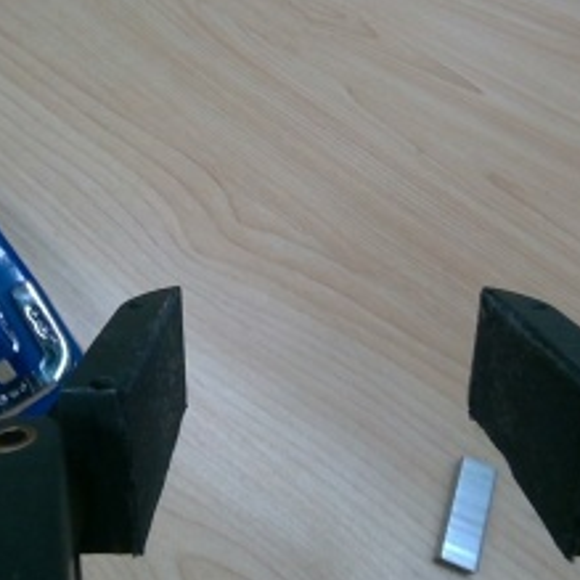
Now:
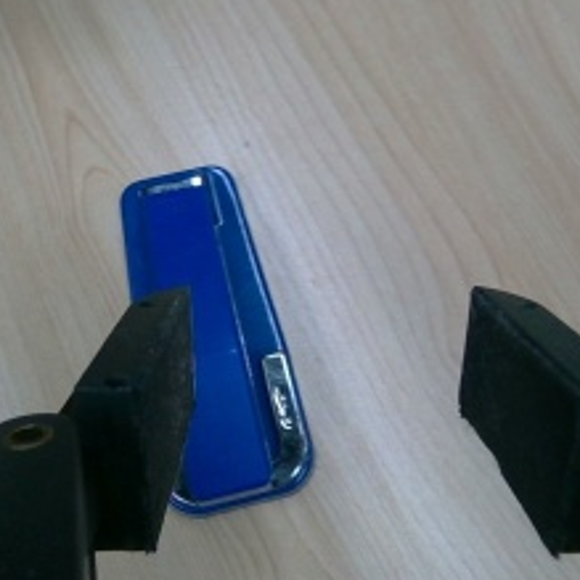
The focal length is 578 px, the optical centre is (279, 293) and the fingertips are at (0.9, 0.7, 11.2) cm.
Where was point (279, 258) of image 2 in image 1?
[20, 226]
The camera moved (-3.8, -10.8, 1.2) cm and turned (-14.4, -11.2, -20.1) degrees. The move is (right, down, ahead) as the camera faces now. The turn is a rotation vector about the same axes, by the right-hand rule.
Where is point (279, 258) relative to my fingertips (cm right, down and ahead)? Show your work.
Same point in image 1: (20, 226)
Lens distortion: small
With the camera's turn undone = (20, 226) rotated by (14.4, 11.2, 20.1) degrees = (194, 13)
Disparity in y = 13 - 258 = -245 px
Pixels from centre = 13 - 293 = -280 px
Depth = (focal length · move down - pixels from centre · move ahead) / disparity = (578 · (-10.8) - (-280) · 1.2) / (-245) = (-6242.4 - (-336)) / (-245) = -5906.4 / (-245) = 24.1 cm
Right of the camera = (x - centre x) · depth / focal length = (279 - 279) · 24.1 / 578 = 0.0 cm
Down from the camera = (y - centre y) · depth / focal length = (258 - 293) · 24.1 / 578 = -1.5 cm
Offset = (right, down, depth) - fingertips = (0.0, -1.5, 24.1) - (0.9, 0.7, 11.2) = (-0.9, -2.2, 12.9) cm
Between the fingers? no
